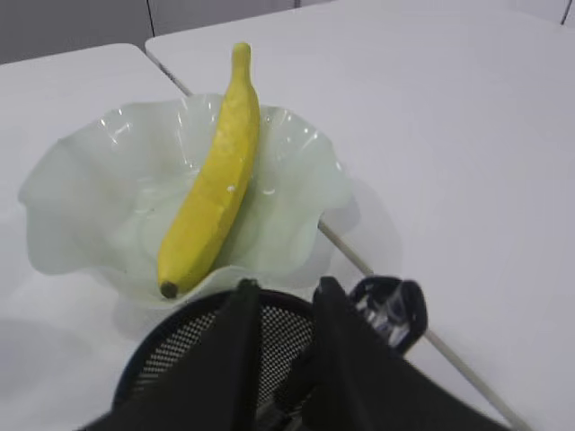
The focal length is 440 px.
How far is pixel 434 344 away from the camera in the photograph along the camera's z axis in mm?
274

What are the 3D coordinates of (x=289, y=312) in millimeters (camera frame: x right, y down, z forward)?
(0, 45, 175)

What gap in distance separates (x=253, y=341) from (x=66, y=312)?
9.44 inches

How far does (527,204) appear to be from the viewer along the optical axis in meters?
0.381

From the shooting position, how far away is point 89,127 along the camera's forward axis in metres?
0.362

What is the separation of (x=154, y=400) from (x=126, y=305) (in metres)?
0.247

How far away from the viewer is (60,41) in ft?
3.674

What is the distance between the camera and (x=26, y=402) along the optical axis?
245 mm

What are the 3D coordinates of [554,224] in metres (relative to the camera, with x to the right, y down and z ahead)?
(0.215, 0.022, 0.360)

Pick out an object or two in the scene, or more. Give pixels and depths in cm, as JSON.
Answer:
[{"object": "holder", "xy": [172, 351], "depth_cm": 17.0}]

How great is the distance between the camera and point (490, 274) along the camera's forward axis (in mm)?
318

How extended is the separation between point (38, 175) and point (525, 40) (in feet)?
2.250

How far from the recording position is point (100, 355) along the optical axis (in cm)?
26.7

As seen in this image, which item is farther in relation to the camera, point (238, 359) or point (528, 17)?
point (528, 17)

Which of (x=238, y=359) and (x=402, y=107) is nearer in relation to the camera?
(x=238, y=359)

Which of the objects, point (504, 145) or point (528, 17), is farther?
point (528, 17)

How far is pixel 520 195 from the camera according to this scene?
39.0 cm

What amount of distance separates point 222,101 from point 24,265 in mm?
197
